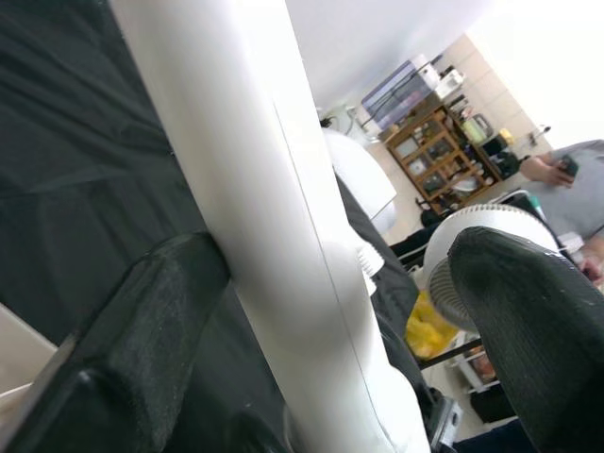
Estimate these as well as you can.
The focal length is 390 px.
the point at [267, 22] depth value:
76 millimetres.
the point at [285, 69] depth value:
80 millimetres.
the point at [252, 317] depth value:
100 millimetres.
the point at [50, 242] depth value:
242 millimetres.
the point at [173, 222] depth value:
336 millimetres.
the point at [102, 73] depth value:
369 millimetres.
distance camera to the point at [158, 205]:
333 millimetres.
